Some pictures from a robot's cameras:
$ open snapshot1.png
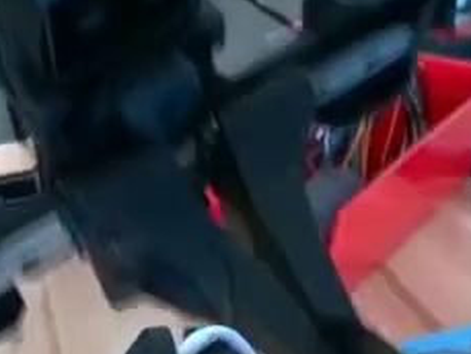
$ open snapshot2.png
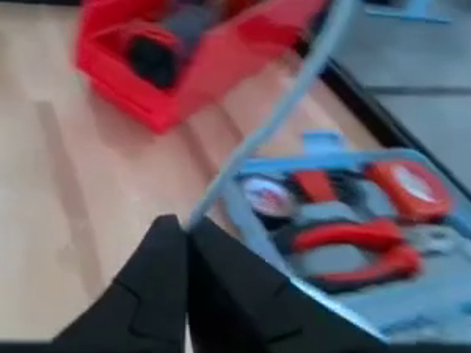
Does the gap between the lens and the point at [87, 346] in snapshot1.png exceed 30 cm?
Yes

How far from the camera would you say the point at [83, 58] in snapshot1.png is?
15.4 cm

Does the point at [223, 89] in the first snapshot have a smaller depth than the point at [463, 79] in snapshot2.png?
Yes

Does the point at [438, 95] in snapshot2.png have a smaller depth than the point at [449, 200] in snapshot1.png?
No

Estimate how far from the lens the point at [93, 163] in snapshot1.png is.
17.0 cm

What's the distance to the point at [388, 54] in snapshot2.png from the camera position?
277.0 cm

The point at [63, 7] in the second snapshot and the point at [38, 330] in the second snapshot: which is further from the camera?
The point at [63, 7] in the second snapshot

